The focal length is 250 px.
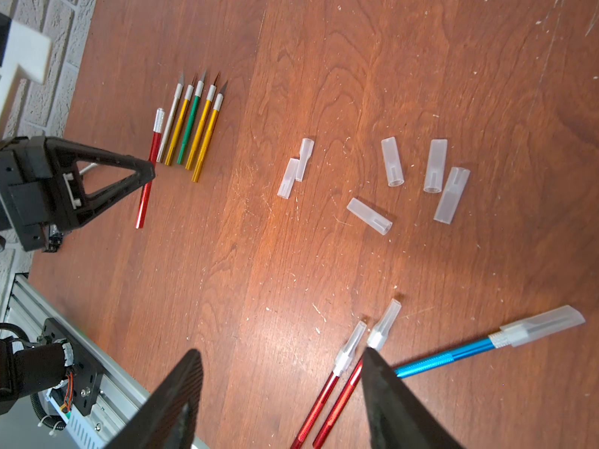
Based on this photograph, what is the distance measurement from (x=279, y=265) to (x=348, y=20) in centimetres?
25.0

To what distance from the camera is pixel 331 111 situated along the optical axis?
26.1 centimetres

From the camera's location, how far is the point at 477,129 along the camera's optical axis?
0.685ft

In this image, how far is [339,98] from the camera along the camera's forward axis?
259mm

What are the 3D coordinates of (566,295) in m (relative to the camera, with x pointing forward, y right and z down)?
(0.179, 0.174, 0.043)

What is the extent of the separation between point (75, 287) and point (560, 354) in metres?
0.621

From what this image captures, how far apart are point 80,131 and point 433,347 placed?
676mm

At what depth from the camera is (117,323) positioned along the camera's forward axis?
36.4cm

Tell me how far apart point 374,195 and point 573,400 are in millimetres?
176

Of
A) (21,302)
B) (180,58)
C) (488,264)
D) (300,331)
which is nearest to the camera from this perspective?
(488,264)

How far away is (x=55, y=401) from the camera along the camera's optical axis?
384 mm

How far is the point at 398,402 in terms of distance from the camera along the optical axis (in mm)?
72

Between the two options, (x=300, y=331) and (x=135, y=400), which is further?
(x=135, y=400)

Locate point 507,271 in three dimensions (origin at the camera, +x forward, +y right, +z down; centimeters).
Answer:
(19.2, 14.8, 3.1)

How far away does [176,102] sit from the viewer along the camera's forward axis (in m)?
0.359

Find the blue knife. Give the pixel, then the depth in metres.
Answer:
(449, 359), 0.194 metres

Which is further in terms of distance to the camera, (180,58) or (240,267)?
(180,58)

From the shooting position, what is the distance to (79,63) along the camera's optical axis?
55.4 cm
